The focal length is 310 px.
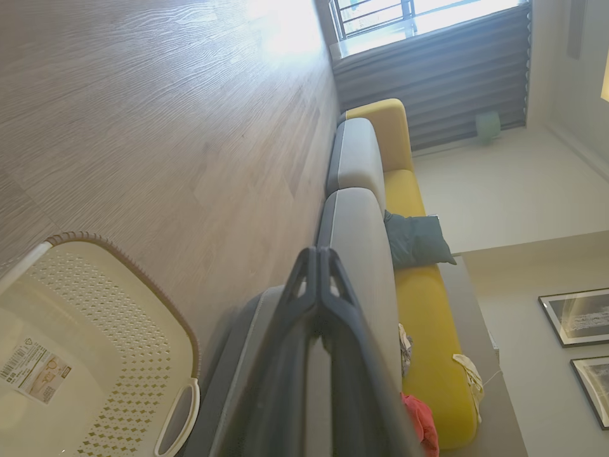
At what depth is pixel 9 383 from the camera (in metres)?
0.395

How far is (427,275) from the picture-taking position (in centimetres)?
189.0

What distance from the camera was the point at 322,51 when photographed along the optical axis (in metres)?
2.894

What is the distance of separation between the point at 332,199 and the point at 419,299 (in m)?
0.771

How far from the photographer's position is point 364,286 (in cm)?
125.3

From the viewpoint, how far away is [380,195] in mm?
2105

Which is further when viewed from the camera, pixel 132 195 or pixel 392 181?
pixel 392 181

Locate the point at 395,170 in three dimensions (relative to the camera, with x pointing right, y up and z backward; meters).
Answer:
(0.883, 0.565, -2.954)

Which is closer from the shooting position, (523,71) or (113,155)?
(113,155)

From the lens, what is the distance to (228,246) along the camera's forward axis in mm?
906

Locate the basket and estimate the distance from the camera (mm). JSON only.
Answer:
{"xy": [112, 272], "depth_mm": 421}

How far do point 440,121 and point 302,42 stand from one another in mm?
2054

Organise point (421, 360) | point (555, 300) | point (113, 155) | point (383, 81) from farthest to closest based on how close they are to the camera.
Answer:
point (383, 81)
point (555, 300)
point (421, 360)
point (113, 155)

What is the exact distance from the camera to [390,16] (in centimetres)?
310.0

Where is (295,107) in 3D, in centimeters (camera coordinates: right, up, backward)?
(-5.3, 68.2, -173.8)

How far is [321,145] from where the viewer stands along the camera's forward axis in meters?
2.173

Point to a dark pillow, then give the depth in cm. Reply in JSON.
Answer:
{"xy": [417, 238], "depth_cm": 200.0}

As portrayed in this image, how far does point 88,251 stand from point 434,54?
3.636 meters

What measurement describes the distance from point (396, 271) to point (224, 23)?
1.589 m
